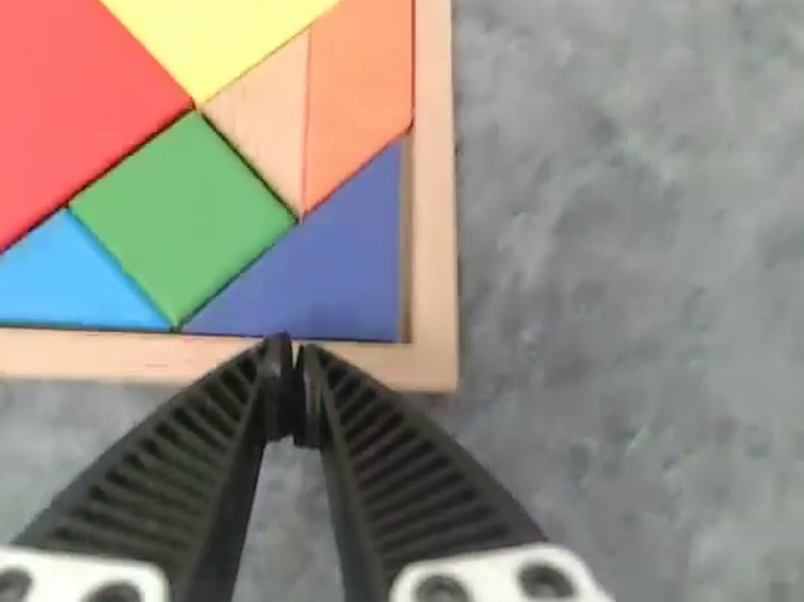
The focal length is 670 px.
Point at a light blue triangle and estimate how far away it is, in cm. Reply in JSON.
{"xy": [58, 279], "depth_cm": 14.1}
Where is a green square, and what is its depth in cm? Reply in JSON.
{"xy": [181, 212], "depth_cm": 14.7}
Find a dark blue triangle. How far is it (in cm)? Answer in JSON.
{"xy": [325, 285], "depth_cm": 15.1}
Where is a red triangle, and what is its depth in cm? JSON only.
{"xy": [63, 94], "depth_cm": 14.9}
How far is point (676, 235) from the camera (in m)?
0.170
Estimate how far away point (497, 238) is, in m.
0.164
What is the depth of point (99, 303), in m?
0.141
